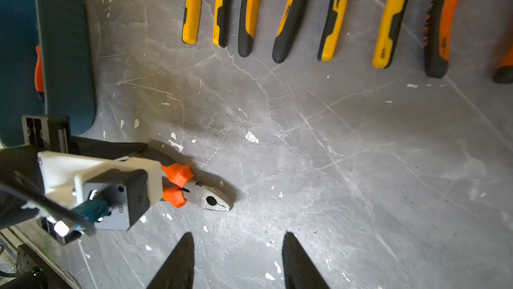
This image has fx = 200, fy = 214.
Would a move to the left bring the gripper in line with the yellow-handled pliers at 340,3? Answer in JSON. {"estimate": false}
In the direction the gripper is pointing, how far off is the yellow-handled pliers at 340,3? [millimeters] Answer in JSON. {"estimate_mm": 114}
